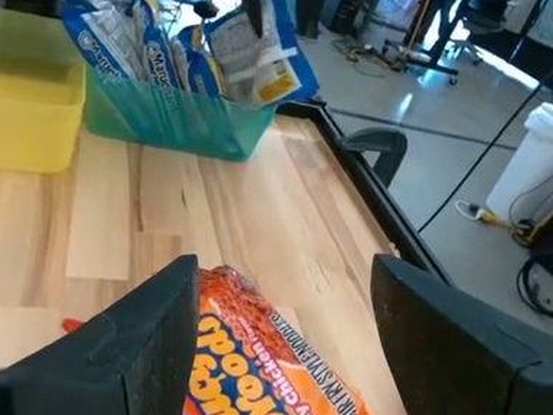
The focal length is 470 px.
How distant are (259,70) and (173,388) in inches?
15.37

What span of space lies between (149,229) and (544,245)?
225.0cm

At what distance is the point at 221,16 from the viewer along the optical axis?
42.2 cm

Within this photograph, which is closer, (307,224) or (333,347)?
(333,347)

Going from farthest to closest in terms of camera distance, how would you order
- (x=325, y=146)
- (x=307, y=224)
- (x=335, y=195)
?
(x=325, y=146) > (x=335, y=195) > (x=307, y=224)

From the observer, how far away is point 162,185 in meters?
0.414

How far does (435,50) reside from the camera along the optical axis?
14.543 ft

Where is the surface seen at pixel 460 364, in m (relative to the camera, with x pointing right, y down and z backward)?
(0.027, 0.023, -0.073)

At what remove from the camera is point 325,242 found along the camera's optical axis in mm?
432

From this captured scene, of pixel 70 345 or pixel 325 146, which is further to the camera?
pixel 325 146

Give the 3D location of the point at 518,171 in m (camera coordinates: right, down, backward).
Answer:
(1.220, -0.186, -2.451)

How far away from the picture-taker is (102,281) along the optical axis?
30.9 centimetres

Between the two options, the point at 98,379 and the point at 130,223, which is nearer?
the point at 98,379

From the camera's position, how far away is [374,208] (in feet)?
1.638

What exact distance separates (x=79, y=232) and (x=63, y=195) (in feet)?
0.140

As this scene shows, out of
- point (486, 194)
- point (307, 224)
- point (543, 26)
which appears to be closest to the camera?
point (307, 224)

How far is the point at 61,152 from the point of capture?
0.360 metres

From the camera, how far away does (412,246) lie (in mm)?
442

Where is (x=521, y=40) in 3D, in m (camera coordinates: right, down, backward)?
(2.437, -1.671, -4.777)

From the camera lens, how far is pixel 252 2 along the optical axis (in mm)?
390

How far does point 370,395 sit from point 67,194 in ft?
0.871

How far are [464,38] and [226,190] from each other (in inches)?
193.68

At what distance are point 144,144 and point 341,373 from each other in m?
0.280
